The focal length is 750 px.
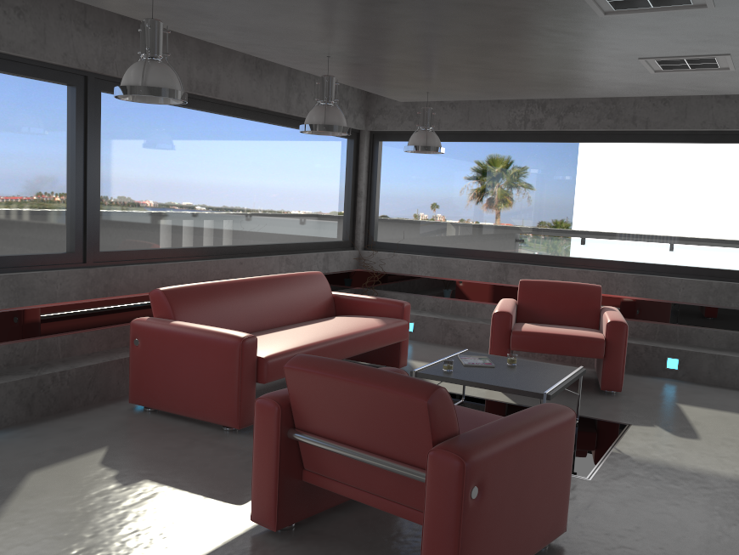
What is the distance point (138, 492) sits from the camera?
395 centimetres

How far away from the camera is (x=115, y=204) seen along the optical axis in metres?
6.14

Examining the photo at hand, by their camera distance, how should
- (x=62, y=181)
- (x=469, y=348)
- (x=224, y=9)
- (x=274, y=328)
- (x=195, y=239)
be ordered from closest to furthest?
(x=224, y=9) → (x=62, y=181) → (x=274, y=328) → (x=195, y=239) → (x=469, y=348)

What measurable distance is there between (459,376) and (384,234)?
15.0 feet

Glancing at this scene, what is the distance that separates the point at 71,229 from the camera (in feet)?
18.9

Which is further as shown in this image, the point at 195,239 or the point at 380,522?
the point at 195,239

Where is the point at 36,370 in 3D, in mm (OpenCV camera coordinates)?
(-2324, 653, 5205)

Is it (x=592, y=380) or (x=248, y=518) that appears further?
(x=592, y=380)

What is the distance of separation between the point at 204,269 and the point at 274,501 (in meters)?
3.81

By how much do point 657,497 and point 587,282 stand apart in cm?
414

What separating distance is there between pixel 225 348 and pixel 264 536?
1696 mm

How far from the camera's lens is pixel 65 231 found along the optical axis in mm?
5734

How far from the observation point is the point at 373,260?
31.0 feet

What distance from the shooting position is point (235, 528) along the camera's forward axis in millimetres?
3595

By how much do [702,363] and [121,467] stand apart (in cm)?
558

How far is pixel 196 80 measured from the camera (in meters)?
6.64

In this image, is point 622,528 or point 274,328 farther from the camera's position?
point 274,328

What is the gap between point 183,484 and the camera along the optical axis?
410 cm

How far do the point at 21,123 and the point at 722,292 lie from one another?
21.4 feet

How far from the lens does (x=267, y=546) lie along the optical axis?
3430mm

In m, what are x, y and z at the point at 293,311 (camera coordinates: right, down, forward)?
(-0.68, 0.30, 6.73)

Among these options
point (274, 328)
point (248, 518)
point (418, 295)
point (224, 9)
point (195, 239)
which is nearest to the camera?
point (248, 518)

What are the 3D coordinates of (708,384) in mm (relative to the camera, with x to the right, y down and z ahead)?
(3271, 1033, 7322)
